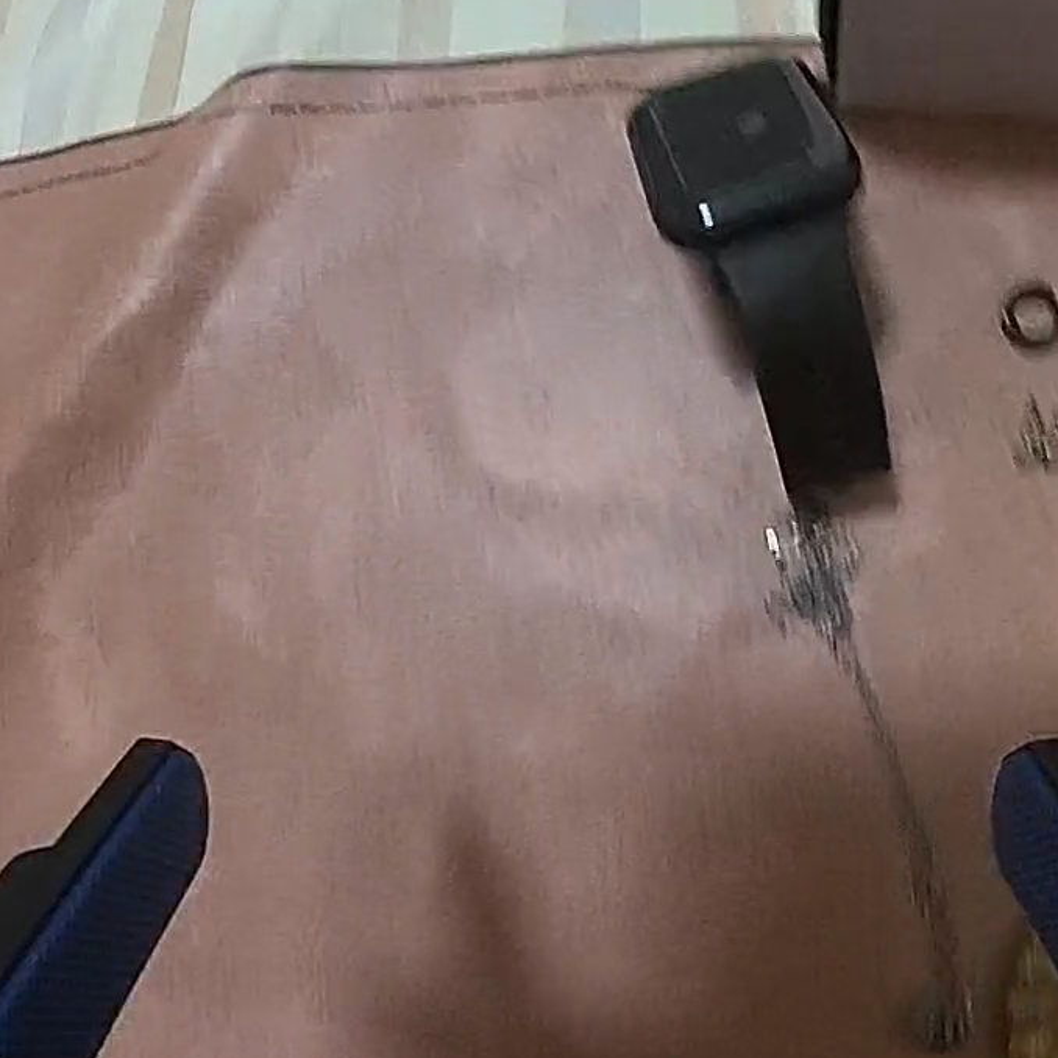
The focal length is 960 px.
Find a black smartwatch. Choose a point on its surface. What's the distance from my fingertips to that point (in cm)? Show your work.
Where the fingertips would meet: pixel (592, 715), depth ≈ 13.1 cm
Black smartwatch: pixel (746, 170), depth ≈ 14.1 cm
Ahead = object depth - fingertip depth = 14.1 - 13.1 = 1.0 cm
Right of the fingertips ≈ 2.4 cm
Down from the fingertips ≈ -8.0 cm
Total distance = √(ahead² + right² + down²) = √(1.0² + 2.4² + (-8.0)²) = 8.4 cm
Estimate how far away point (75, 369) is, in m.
0.210
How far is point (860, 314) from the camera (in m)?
0.144
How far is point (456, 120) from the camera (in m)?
0.206
